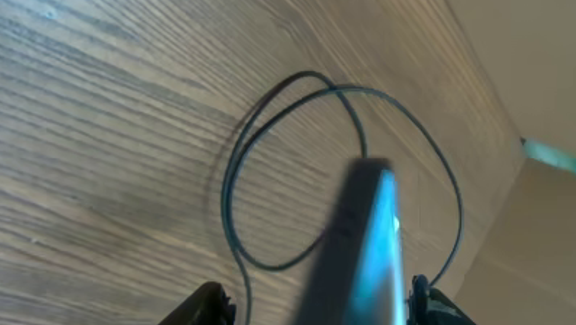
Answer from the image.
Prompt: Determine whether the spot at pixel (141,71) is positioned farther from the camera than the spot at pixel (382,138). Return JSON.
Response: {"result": false}

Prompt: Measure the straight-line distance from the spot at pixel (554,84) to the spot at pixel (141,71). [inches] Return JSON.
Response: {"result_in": 20.9}

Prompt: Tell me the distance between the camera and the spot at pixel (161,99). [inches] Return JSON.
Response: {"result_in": 14.2}

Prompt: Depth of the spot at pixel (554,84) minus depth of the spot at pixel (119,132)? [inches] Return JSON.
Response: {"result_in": 10.0}

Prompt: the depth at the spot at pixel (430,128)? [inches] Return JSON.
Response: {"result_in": 24.5}

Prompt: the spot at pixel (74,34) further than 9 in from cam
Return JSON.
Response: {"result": true}

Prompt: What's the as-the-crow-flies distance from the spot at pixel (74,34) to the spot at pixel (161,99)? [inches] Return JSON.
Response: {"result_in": 3.0}

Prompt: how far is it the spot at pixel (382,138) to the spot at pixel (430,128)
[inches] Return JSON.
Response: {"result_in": 4.1}

